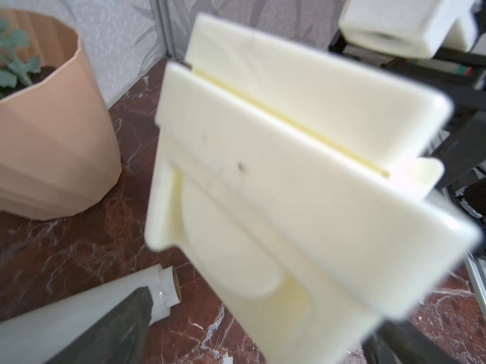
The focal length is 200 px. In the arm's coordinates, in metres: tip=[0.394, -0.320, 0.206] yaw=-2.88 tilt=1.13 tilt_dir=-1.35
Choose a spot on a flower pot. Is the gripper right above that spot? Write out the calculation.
Flower pot: at (41, 161)
Where the gripper would land: (238, 328)
Offset right in the image ≈ -0.213 m
Offset up in the image ≈ 0.126 m
Image right, in the arm's axes = (cos(yaw), sin(yaw)) = (cos(-2.88), sin(-2.88)) = (-0.966, -0.259)
Image up, in the arm's axes = (-sin(yaw), cos(yaw)) = (0.259, -0.966)
Move = offset right × image right + offset up × image up = -0.213 × (-0.966, -0.259) + 0.126 × (0.259, -0.966) = (0.238, -0.067) m
New position = tip + move = (0.394, -0.320) + (0.238, -0.067) = (0.632, -0.387) m
Length of the move = √(0.238² + (-0.067)²) = 0.247 m
Lined up (within 0.02 m)? 0.247 ≥ 0.02, so no
